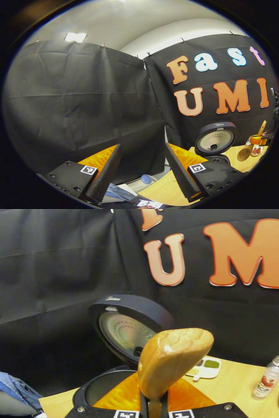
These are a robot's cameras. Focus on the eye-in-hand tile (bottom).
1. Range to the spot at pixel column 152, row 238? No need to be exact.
Depth: 75 cm.
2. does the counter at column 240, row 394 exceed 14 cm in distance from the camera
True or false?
True.
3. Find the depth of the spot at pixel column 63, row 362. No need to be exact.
Roughly 87 cm from the viewpoint.
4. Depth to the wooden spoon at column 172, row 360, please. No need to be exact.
8 cm.
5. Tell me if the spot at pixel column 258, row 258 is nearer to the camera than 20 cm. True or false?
False.
